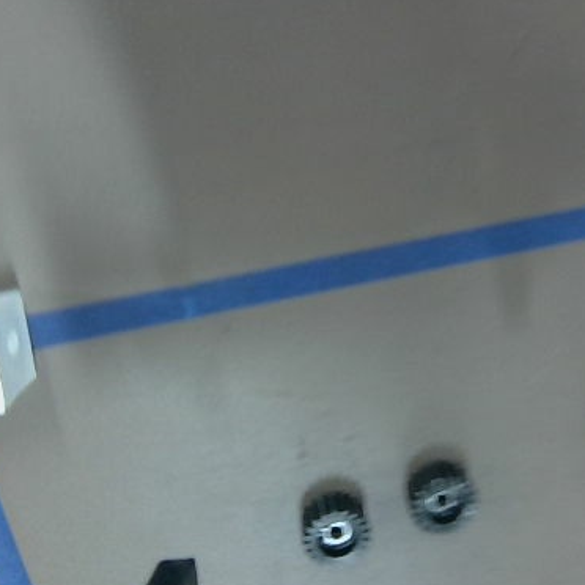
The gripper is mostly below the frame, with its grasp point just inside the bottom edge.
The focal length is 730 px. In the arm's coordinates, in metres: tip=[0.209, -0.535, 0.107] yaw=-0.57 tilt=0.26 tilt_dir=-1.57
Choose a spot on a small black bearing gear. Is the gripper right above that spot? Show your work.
Small black bearing gear: pixel (441, 491)
Going straight down, the gripper lands at: (352, 379)
Error right in the image ≈ 0.032 m
Error up in the image ≈ -0.047 m
Image right, in the arm's axes = (cos(yaw), sin(yaw)) = (cos(-0.57), sin(-0.57)) = (0.842, -0.540)
Image up, in the arm's axes = (-sin(yaw), cos(yaw)) = (0.540, 0.842)
Move = error right × image right + error up × image up = 0.032 × (0.842, -0.540) + (-0.047) × (0.540, 0.842) = (0.002, -0.057) m
New position = tip + move = (0.209, -0.535) + (0.002, -0.057) = (0.211, -0.592) m
Length of the move = √(0.002² + (-0.057)²) = 0.057 m
Lined up (within 0.02 m)? 0.057 ≥ 0.02, so no
